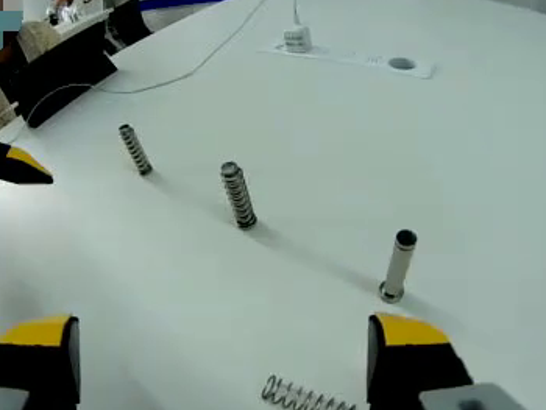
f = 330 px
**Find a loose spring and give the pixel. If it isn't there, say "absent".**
<309, 401>

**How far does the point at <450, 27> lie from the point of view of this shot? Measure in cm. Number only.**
48.4

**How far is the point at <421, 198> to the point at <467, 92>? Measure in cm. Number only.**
19.5

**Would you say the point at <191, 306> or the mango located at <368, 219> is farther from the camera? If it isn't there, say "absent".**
absent

